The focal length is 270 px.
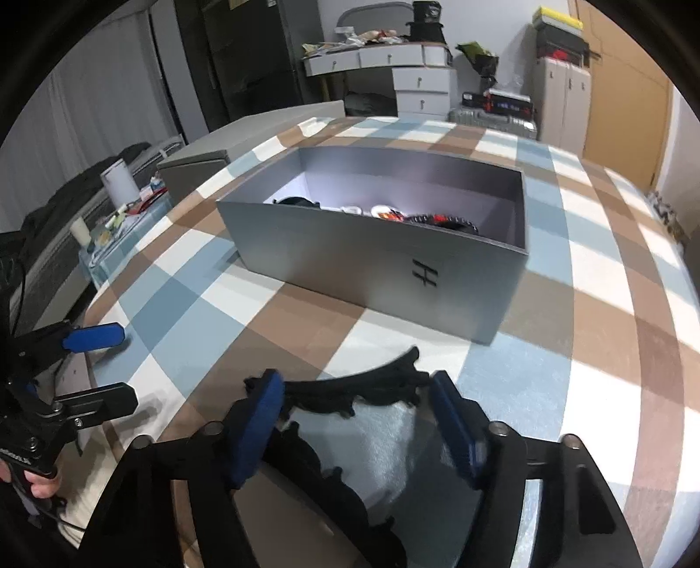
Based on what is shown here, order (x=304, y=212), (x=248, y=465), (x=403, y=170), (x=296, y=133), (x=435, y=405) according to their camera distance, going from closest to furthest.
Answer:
1. (x=248, y=465)
2. (x=435, y=405)
3. (x=304, y=212)
4. (x=403, y=170)
5. (x=296, y=133)

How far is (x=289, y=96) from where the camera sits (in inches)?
58.46

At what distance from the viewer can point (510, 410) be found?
10.8 cm

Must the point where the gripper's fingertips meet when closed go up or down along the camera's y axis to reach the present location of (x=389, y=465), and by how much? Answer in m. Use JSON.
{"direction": "down", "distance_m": 0.034}

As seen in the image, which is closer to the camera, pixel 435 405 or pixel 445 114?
pixel 435 405

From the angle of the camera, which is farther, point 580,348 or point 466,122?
point 466,122

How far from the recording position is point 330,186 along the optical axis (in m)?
0.219

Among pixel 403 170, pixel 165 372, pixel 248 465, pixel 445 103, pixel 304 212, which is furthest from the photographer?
pixel 445 103

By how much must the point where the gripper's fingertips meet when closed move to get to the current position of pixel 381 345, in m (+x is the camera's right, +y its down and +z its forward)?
(0.012, -0.014, 0.014)

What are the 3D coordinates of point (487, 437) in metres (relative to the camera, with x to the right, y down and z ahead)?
(0.039, 0.041, 0.068)

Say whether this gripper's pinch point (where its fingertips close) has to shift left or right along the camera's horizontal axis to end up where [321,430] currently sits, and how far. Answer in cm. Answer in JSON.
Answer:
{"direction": "left", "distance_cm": 1.8}

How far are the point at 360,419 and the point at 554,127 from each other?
1.671 metres

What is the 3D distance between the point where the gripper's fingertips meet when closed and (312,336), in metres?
0.040

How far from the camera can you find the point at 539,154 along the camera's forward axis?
318 mm

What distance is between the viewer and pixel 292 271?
170mm

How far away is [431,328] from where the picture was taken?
14.6 cm

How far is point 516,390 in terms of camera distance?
4.48 inches

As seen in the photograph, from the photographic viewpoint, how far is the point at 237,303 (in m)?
0.179

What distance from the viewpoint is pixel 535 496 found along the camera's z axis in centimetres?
7.8

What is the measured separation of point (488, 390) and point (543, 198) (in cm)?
23.6

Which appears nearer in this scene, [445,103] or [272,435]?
[272,435]

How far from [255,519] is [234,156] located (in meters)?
0.476

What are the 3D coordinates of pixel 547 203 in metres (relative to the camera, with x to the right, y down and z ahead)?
(0.201, -0.106, 0.219)

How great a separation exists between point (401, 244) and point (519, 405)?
0.097 metres

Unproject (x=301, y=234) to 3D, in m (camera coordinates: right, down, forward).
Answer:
(-0.030, -0.036, 0.137)

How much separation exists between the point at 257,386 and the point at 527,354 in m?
0.135

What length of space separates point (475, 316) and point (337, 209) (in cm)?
16.2
